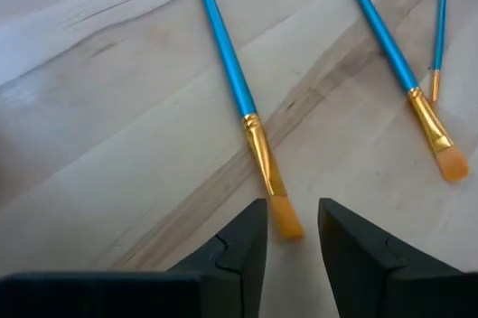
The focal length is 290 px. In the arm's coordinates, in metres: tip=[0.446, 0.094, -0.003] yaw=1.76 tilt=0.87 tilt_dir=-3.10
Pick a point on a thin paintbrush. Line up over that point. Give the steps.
Thin paintbrush: pixel (441, 19)
Spot straight below the gripper: (288, 218)
Offset right in the picture ≈ 0.116 m
Offset up in the picture ≈ 0.150 m
Picture right, in the arm's axes = (cos(yaw), sin(yaw)) = (cos(1.76), sin(1.76)) = (-0.188, 0.982)
Picture up, in the arm's axes = (-sin(yaw), cos(yaw)) = (-0.982, -0.188)
Move = offset right × picture right + offset up × picture up = 0.116 × (-0.188, 0.982) + 0.150 × (-0.982, -0.188) = (-0.169, 0.086) m
New position = tip + move = (0.446, 0.094) + (-0.169, 0.086) = (0.277, 0.180) m
Distance to move = √((-0.169)² + 0.086²) = 0.190 m
Lined up already (within 0.02 m)? 0.190 ≥ 0.02, so no
